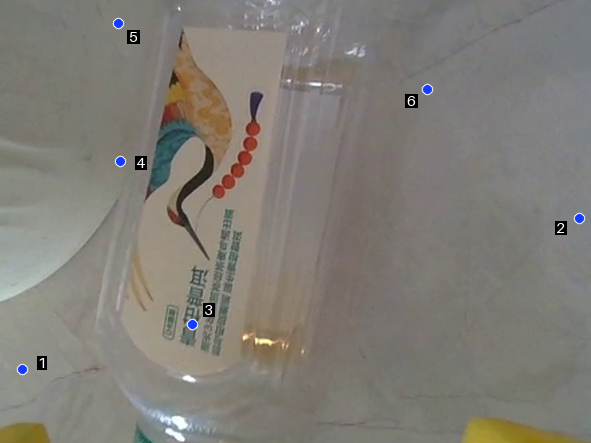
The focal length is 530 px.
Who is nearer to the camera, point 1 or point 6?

point 6

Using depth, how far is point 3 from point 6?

9.7 cm

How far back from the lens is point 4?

17.6 cm

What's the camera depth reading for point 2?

14.6 cm

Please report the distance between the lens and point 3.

11.5 cm

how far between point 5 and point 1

14.4 cm

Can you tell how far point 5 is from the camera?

14.9 cm

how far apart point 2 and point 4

13.9 cm

